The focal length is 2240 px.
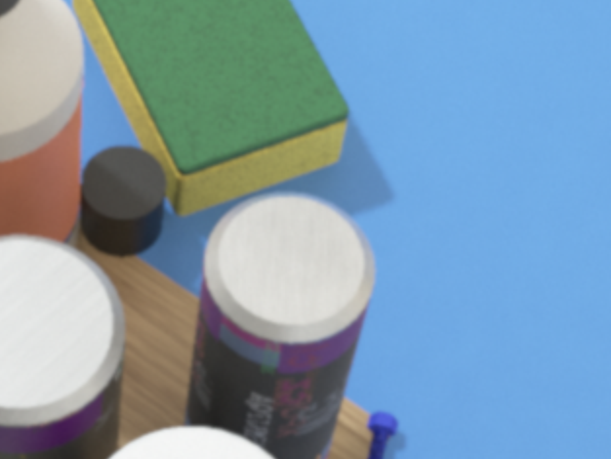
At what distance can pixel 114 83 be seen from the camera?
0.867 metres

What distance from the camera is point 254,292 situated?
0.685m

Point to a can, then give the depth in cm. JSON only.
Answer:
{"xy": [280, 327], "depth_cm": 68.0}

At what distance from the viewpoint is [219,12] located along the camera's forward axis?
854mm

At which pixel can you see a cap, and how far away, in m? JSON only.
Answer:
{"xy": [122, 200], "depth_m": 0.817}

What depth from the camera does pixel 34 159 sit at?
2.451ft

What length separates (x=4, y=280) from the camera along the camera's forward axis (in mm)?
691
